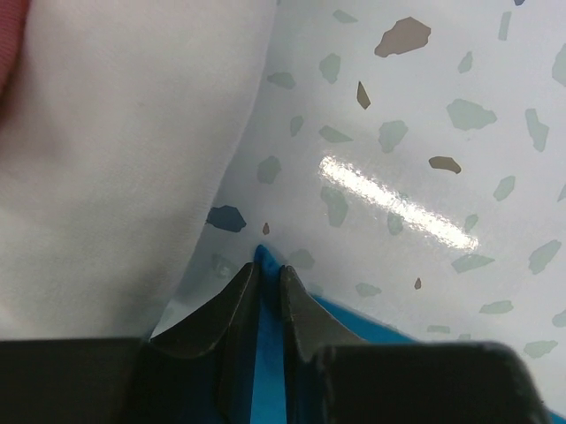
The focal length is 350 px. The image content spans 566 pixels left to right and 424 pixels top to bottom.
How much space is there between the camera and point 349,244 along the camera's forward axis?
0.151 metres

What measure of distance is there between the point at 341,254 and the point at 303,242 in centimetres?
1.8

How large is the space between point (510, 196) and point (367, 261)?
0.067 meters

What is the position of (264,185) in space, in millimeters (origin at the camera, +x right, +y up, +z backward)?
(-10, 13, -147)

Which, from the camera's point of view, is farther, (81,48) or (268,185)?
(268,185)

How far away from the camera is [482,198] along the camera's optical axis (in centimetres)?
14.7

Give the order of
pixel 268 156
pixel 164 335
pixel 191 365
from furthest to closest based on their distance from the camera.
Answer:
pixel 268 156 > pixel 164 335 > pixel 191 365

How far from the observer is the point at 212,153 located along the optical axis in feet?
0.191

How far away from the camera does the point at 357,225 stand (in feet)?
0.491

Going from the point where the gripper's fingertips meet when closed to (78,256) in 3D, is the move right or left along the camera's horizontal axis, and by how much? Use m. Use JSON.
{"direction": "left", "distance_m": 0.027}

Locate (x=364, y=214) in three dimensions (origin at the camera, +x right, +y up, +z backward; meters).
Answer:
(0.033, 0.000, -0.149)

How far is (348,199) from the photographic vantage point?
0.484 ft

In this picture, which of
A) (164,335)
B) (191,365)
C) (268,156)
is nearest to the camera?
(191,365)

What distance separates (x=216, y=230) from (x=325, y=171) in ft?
0.176

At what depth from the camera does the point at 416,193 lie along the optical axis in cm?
14.7

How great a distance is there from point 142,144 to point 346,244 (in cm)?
11.1

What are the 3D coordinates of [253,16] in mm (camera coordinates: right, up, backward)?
(-5, 30, -52)

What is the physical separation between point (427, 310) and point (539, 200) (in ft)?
0.223

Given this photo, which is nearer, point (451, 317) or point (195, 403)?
point (195, 403)

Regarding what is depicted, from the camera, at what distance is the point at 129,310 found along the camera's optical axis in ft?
0.220

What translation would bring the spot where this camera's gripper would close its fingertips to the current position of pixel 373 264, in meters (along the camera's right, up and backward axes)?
(0.046, 0.002, -0.005)

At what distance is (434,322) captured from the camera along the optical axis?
15.8 cm

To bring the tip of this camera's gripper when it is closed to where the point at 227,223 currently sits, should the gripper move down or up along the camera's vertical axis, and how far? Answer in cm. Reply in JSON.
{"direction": "up", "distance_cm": 2.0}

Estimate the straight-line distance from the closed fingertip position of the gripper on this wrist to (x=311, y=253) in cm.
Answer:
2.0

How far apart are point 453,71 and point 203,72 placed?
0.402 ft

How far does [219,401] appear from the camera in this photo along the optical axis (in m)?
0.061
